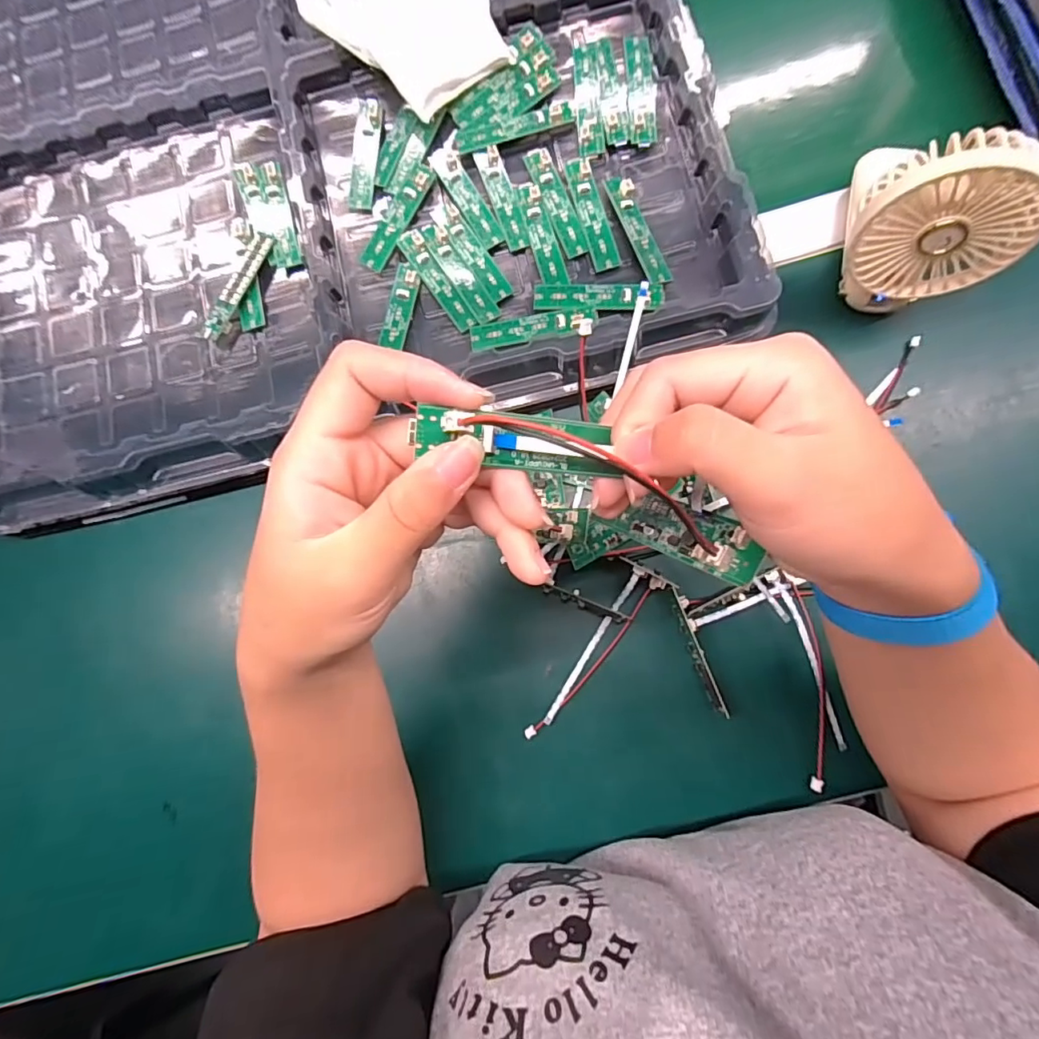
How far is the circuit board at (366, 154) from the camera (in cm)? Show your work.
Endpoints: (372, 97), (358, 211)
Real size ≈ 8.2 cm
Size in pixels = sqrt((372 - 358)^2 + (211 - 97)^2) = 115 px
Focal length ≈ 530 px
Distance = focal length * real size / size in pixels = 530 * 8.2 / 115 = 37.8 cm
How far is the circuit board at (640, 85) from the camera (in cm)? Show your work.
Endpoints: (637, 36), (645, 148)
Real size ≈ 7.7 cm
Size in pixels = sqrt((645 - 637)^2 + (148 - 36)^2) = 112 px
Distance = focal length * real size / size in pixels = 530 * 7.7 / 112 = 36.4 cm
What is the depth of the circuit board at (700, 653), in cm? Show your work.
Endpoints: (674, 587), (722, 716)
Real size ≈ 8.6 cm
Size in pixels = sqrt((722 - 674)^2 + (716 - 587)^2) = 138 px
Distance = focal length * real size / size in pixels = 530 * 8.6 / 138 = 33.0 cm
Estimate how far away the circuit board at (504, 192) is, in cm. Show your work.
Endpoints: (484, 150), (524, 250)
Real size ≈ 7.5 cm
Size in pixels = sqrt((524 - 484)^2 + (250 - 150)^2) = 108 px
Distance = focal length * real size / size in pixels = 530 * 7.5 / 108 = 36.8 cm
